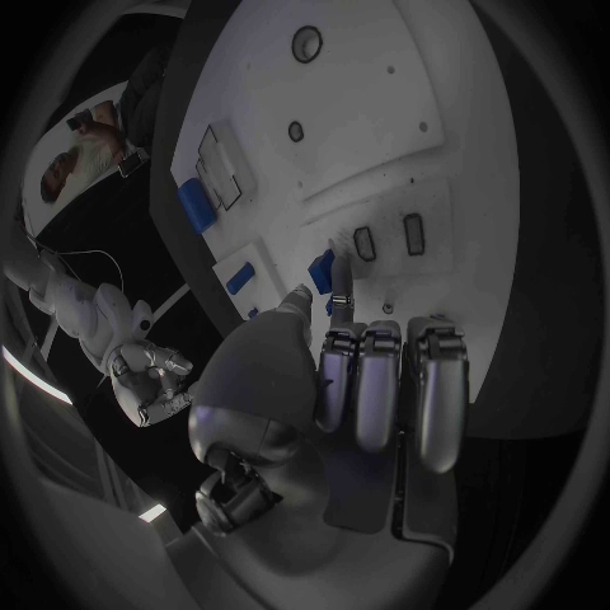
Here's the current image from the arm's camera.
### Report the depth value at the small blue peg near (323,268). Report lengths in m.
Close to 0.127 meters.

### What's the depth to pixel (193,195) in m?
About 0.176 meters.

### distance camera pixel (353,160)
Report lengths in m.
Its depth is about 0.092 meters.

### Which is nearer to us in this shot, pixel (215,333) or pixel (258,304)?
Pixel (258,304).

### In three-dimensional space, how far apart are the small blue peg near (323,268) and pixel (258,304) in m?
approx 0.146 meters

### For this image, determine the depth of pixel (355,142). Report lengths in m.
Around 0.085 meters.

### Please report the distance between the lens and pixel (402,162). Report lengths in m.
Its depth is about 0.083 meters.

